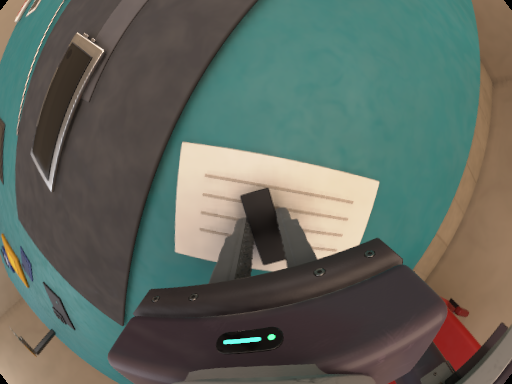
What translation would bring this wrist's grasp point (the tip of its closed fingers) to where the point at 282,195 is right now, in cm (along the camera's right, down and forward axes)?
(1.9, -2.8, 0.5)

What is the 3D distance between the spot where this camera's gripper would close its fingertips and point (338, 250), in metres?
0.100

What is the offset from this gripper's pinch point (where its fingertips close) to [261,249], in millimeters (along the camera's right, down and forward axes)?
(-2, 27, 2)

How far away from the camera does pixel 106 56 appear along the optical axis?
0.459ft

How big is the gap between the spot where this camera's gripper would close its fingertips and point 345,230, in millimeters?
96

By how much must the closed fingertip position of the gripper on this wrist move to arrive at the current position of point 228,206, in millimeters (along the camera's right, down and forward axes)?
(-36, -16, 9)

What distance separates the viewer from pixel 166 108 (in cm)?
16.2

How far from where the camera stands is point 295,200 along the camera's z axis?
18.9 cm

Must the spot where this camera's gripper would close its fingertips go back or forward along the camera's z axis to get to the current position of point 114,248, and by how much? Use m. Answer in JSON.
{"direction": "forward", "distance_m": 0.019}

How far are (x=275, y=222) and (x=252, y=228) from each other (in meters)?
0.023

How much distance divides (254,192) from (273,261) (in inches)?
3.00

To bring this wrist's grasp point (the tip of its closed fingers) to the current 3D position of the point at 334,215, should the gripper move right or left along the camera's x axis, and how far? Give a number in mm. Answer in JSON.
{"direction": "right", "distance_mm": 77}

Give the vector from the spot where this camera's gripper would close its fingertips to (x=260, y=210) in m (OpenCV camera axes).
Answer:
(-0.004, -0.014, -0.007)

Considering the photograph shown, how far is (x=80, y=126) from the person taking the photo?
0.536 feet

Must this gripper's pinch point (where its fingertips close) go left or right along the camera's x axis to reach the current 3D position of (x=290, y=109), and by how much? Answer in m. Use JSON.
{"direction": "right", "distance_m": 0.026}

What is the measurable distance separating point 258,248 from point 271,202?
0.163 ft

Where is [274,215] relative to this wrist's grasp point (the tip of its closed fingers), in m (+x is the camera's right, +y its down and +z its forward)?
(0.009, -0.009, -0.006)

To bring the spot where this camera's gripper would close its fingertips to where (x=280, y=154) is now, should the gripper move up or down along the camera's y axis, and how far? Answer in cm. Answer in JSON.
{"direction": "up", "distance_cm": 6.8}

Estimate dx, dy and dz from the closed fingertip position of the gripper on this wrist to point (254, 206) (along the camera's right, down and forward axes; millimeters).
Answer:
(-9, -18, -8)

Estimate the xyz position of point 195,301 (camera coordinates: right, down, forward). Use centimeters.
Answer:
(-2.4, 4.3, 6.3)
